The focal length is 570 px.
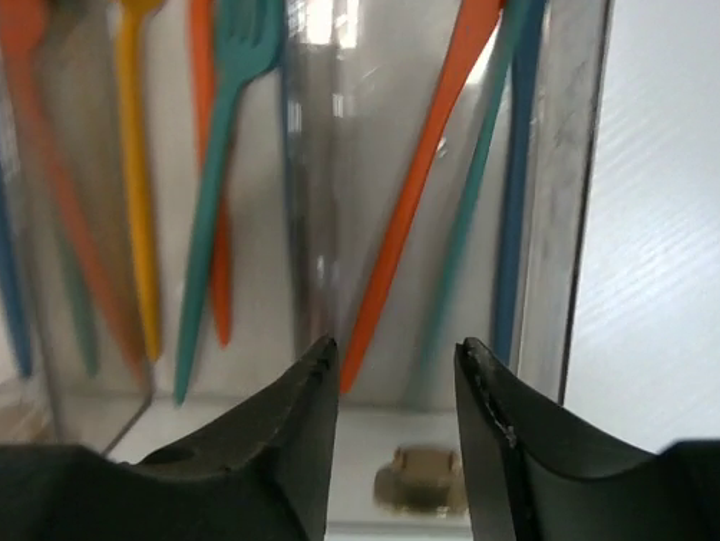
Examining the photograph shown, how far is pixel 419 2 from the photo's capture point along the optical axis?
188mm

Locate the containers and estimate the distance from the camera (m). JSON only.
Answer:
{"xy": [580, 126], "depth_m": 0.195}

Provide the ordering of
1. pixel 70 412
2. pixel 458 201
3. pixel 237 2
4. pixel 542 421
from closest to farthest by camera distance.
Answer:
1. pixel 542 421
2. pixel 237 2
3. pixel 458 201
4. pixel 70 412

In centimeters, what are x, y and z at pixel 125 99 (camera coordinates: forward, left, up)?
(20.2, 8.2, 6.0)

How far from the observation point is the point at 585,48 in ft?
0.614

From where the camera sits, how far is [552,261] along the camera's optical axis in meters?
0.211

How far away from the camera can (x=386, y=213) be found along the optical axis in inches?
8.33

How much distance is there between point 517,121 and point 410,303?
0.080 m

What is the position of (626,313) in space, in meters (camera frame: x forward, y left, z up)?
(0.215, -0.105, -0.017)

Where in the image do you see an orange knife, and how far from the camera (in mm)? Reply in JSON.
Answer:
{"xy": [432, 154], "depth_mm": 201}

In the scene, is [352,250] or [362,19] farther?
[352,250]

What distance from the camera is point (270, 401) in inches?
3.92

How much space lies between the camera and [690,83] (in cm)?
18.7

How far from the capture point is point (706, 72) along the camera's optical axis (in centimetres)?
18.5

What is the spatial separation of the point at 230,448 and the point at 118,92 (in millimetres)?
166

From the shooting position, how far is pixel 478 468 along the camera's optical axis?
0.105 meters

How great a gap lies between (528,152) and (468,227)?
35mm

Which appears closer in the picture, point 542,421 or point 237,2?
point 542,421

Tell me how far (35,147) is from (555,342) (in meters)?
0.210
